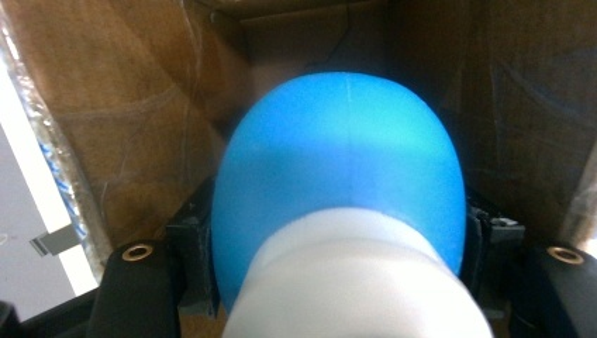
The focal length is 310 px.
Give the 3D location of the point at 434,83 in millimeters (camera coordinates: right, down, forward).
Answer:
(55, -35, 123)

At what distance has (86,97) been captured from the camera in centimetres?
6.3

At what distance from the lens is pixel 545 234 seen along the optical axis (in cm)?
6.2

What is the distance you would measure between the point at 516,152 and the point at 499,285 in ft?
0.106

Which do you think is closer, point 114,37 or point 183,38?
point 114,37

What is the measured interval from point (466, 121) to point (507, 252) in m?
0.045

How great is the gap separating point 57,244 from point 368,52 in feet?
1.054

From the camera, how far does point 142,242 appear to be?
6.7cm

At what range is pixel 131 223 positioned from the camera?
7.0cm

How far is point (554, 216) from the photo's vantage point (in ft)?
0.209

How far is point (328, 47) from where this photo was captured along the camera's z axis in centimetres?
19.8

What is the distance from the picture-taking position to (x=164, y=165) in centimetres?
8.9

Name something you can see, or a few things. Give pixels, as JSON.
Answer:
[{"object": "blue-and-white bottle", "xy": [337, 196]}]

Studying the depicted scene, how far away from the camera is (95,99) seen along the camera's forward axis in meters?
0.065

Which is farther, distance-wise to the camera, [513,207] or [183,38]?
[183,38]

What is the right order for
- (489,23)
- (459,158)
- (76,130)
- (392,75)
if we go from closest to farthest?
(76,130) < (489,23) < (459,158) < (392,75)

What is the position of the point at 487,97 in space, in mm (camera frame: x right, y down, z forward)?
(53, -20, 86)
